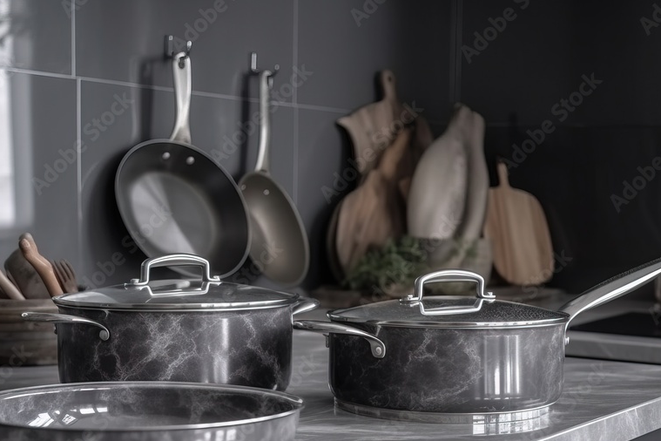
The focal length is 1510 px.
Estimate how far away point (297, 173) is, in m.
2.58
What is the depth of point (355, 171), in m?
2.73
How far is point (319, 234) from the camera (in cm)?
266.3
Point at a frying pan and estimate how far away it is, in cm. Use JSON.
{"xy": [133, 434], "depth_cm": 122.5}
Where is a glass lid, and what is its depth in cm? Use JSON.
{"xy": [178, 291], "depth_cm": 157.8}
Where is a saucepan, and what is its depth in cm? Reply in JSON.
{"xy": [457, 349], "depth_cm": 150.6}
